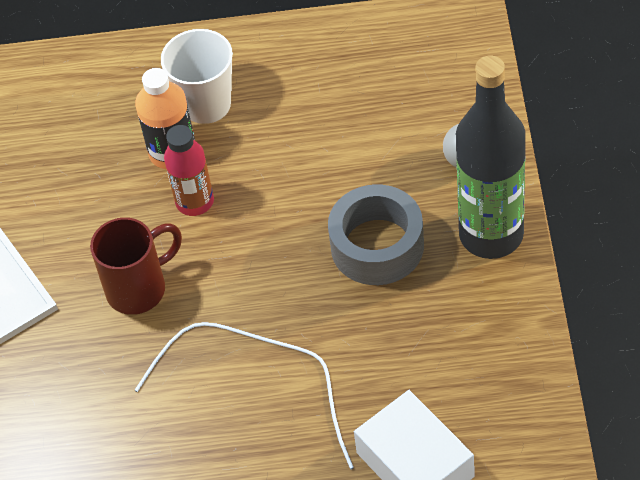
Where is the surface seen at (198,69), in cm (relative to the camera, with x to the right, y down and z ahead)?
(-15.2, -21.3, 227.9)

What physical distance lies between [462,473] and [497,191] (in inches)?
12.36

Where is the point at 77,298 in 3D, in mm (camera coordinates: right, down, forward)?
(-284, 68, 2136)

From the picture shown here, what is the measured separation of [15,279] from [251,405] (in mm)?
337

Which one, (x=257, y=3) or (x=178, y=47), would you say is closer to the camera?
(x=178, y=47)

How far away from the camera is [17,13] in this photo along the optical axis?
324.4cm

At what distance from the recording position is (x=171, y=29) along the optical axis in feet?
7.75

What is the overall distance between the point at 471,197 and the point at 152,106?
39.9 centimetres

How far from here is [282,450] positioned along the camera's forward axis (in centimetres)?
200.1

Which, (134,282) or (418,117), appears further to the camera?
(418,117)

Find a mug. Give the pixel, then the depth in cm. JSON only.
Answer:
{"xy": [126, 249], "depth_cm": 212.6}

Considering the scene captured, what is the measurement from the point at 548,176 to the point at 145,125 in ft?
3.17

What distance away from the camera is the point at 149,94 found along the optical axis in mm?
2144

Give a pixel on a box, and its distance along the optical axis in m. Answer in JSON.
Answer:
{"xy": [412, 444], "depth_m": 1.934}

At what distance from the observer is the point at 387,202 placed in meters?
2.13

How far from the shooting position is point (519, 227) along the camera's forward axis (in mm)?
2098

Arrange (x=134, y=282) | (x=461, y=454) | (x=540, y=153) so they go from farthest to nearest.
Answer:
(x=540, y=153) → (x=134, y=282) → (x=461, y=454)

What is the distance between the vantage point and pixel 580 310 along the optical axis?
9.184 feet

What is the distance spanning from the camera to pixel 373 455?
6.370 ft
